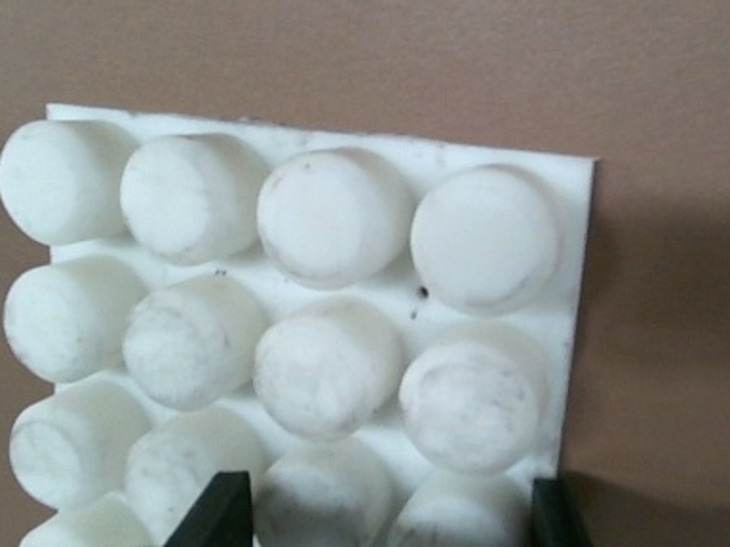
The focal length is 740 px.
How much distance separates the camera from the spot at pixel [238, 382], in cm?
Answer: around 16.2 cm
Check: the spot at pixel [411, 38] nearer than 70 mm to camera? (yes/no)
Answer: no
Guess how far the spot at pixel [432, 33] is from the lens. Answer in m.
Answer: around 0.147 m
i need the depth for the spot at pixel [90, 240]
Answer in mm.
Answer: around 175 mm
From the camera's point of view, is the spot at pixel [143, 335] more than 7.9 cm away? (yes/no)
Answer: yes
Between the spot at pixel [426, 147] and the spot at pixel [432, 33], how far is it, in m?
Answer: around 0.024 m
